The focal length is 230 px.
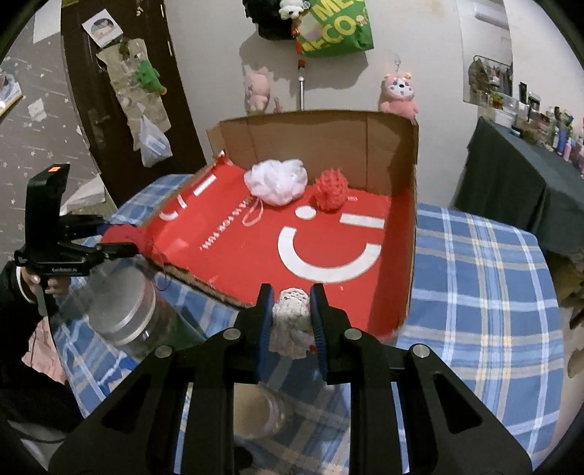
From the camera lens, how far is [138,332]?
0.349ft

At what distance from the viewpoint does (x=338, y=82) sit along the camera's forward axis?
0.932 meters

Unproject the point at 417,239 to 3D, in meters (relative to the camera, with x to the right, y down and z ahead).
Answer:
(0.174, 0.009, 0.272)

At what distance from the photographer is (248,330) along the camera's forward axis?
7.7 centimetres

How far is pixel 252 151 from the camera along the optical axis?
1.338ft

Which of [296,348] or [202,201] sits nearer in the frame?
[296,348]

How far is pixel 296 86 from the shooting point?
1.034 m

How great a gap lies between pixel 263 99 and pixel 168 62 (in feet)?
2.809

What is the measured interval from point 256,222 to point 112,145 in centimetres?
125.0

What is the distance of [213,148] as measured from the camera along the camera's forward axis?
0.401m

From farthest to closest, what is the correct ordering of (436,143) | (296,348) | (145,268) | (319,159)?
(436,143)
(319,159)
(145,268)
(296,348)

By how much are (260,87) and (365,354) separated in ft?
4.195

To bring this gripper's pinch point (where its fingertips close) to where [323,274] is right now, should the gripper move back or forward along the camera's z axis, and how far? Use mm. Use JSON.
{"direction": "forward", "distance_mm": 125}

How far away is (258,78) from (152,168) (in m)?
0.882

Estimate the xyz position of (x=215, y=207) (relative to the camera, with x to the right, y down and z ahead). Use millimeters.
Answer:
(-133, -46, 385)

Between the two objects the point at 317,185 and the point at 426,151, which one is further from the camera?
the point at 426,151

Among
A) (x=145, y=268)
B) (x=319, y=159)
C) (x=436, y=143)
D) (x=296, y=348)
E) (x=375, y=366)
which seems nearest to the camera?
(x=375, y=366)

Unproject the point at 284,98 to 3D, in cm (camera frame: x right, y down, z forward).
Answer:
(-3.3, -75.7, 111.4)

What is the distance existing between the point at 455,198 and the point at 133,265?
144.2 centimetres

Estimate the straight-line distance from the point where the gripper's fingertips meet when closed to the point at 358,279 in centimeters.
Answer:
13.7

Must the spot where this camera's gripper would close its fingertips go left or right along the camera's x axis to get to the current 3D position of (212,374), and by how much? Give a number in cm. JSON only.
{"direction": "left", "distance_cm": 2.3}

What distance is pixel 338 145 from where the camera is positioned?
0.332m

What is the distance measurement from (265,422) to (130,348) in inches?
3.81

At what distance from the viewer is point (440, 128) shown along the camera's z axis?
84.3 centimetres

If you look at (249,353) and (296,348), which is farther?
(296,348)

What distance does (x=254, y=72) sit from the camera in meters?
1.044

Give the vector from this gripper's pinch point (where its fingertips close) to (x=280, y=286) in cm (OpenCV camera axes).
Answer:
(-1.2, 2.4, 12.3)
